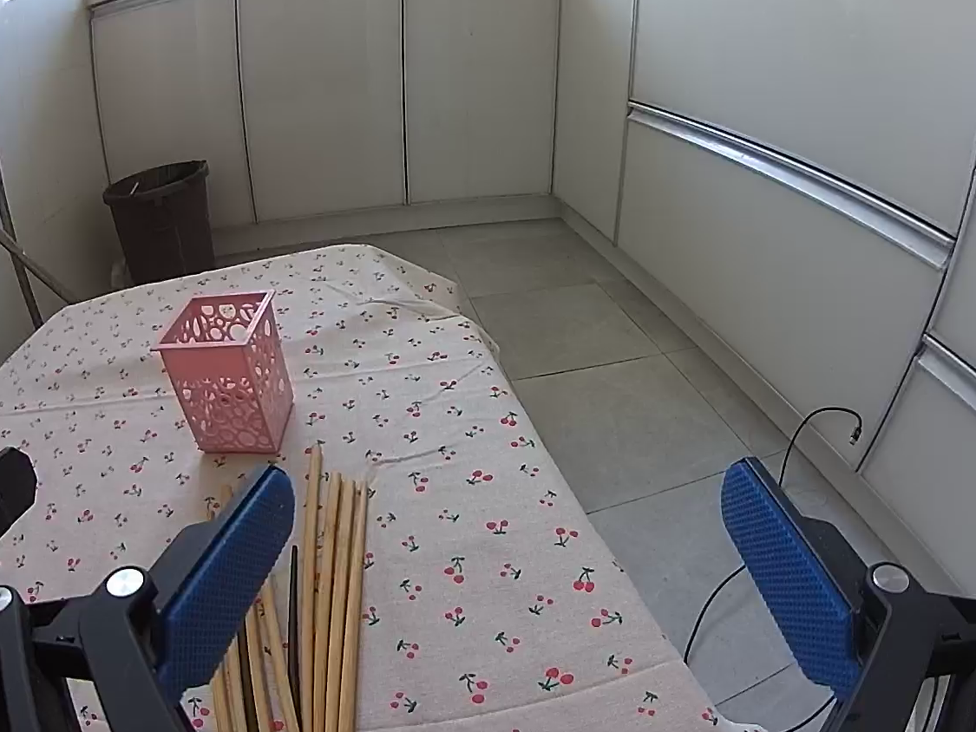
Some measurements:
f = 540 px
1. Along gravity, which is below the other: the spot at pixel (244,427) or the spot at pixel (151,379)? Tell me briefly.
The spot at pixel (151,379) is lower.
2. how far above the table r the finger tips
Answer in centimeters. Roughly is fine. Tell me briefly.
The tips are 18cm up.
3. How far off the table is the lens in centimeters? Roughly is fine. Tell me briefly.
It's 28cm up.
